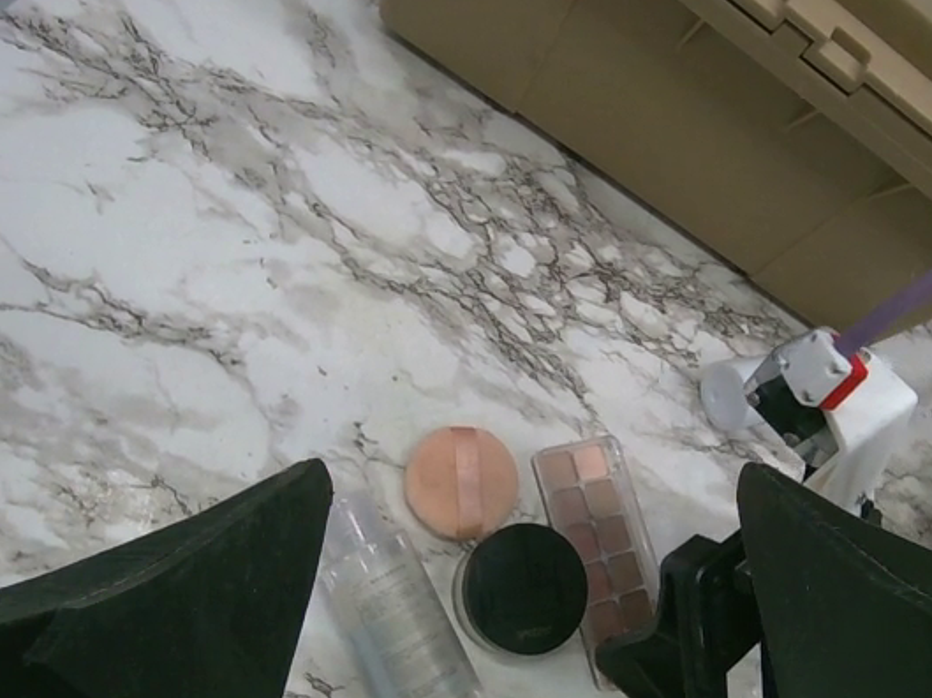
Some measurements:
With col = int(2 * x / width), which index would the tan case at pixel 843,122 get, column 1 or column 0?

column 1

Because of the tan case at pixel 843,122, which side of the frame is the safe lane, right or left?

left

